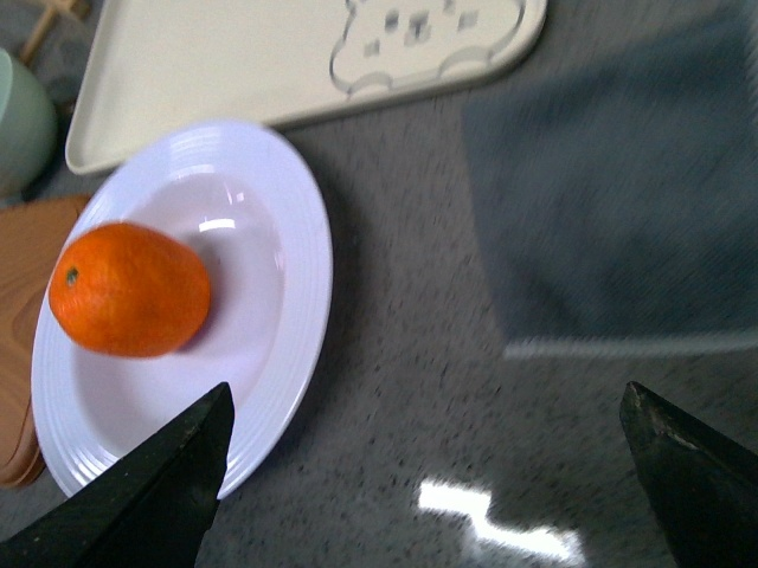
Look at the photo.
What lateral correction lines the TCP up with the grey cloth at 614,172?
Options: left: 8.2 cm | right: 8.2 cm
right: 8.2 cm
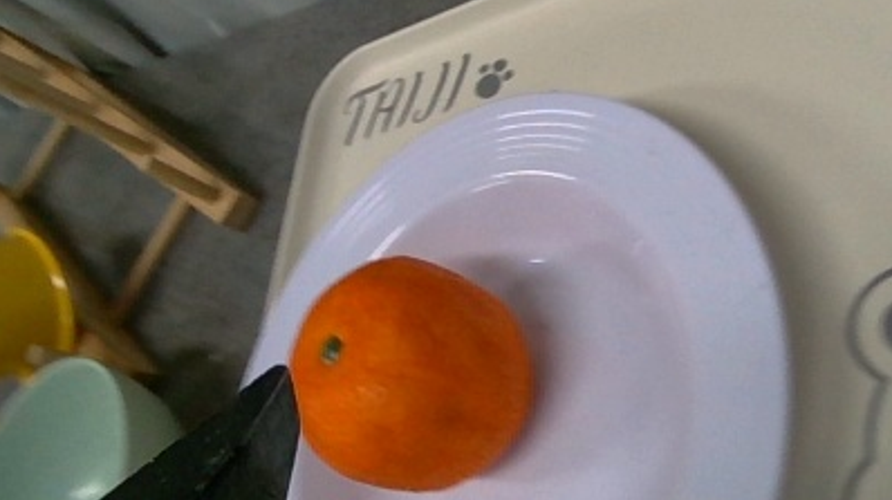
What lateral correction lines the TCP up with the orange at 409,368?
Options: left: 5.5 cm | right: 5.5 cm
left: 5.5 cm
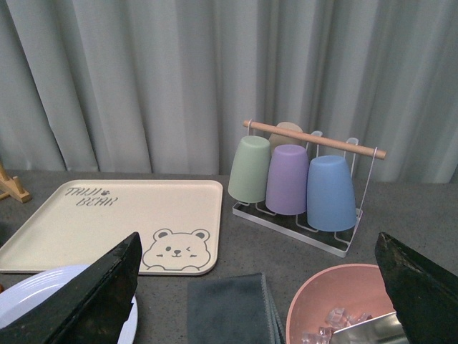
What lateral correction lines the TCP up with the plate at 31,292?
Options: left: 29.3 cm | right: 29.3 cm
left: 29.3 cm
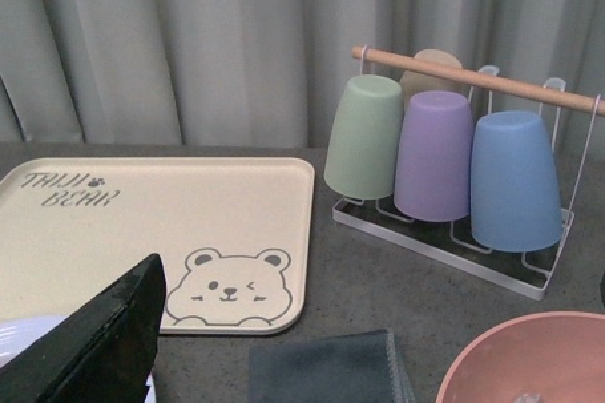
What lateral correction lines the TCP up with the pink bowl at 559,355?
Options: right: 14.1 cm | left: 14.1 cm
right: 14.1 cm
